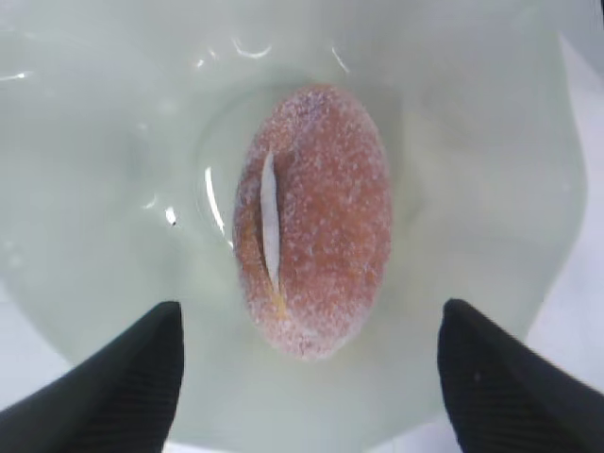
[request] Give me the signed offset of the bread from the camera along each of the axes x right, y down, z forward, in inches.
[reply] (0.2, 0.2, 6.3)
